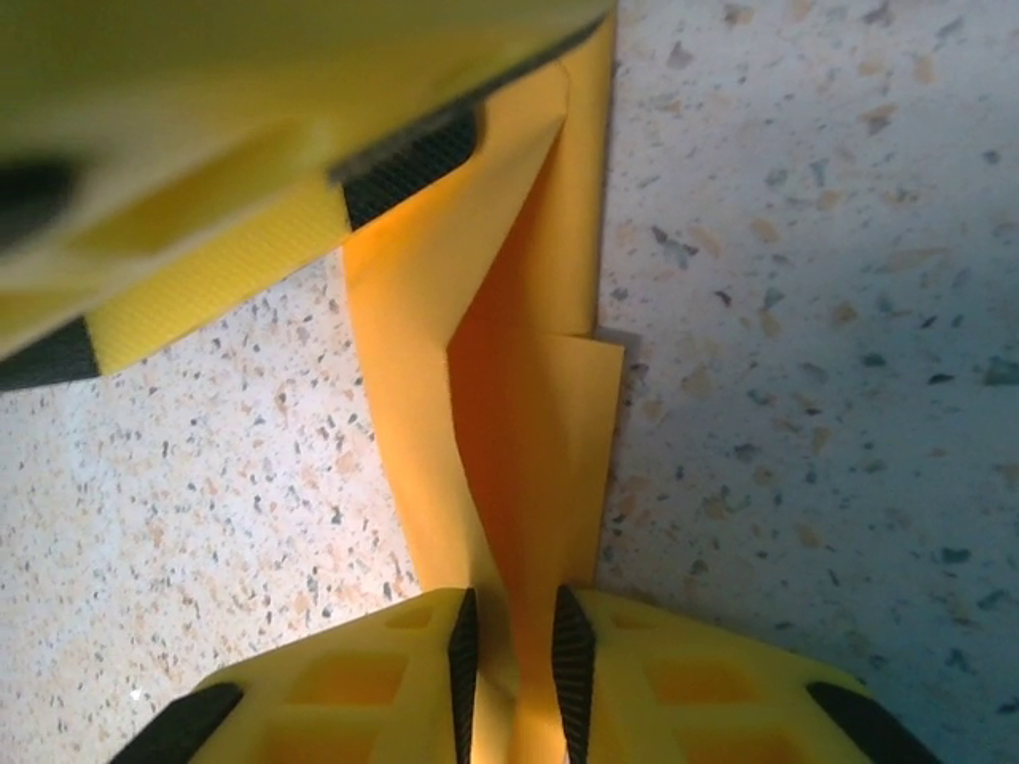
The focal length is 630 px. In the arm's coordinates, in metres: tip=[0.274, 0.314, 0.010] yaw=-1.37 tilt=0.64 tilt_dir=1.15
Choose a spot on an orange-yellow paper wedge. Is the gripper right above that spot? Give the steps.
Orange-yellow paper wedge: pixel (472, 282)
Where the gripper would land: (521, 619)
Offset right in the image: about -0.006 m
Offset up in the image: about 0.050 m
Image right, in the arm's axes = (cos(yaw), sin(yaw)) = (cos(-1.37), sin(-1.37)) = (0.199, -0.980)
Image up, in the arm's axes = (-sin(yaw), cos(yaw)) = (0.980, 0.199)
Move = offset right * image right + offset up * image up = -0.006 * (0.199, -0.980) + 0.050 * (0.980, 0.199) = (0.048, 0.016) m
New position = tip + move = (0.274, 0.314) + (0.048, 0.016) = (0.322, 0.330) m
Distance to move = sqrt(0.048^2 + 0.016^2) = 0.051 m
Lined up (within 0.02 m)? 0.051 >= 0.02, so no
